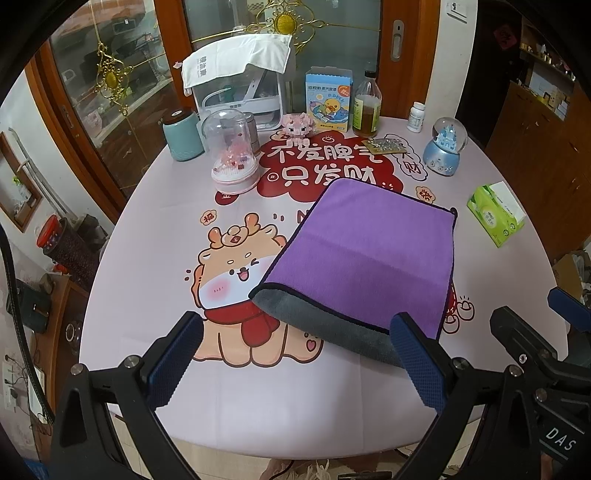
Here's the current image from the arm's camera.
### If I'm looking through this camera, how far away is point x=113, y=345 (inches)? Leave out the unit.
11.6

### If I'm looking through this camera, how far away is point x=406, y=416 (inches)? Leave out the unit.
8.9

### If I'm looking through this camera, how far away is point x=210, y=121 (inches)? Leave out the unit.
14.0

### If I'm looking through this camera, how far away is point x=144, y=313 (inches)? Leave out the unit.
13.0

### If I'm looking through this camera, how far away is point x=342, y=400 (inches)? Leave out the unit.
10.0

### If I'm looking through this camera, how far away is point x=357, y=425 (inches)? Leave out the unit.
9.1

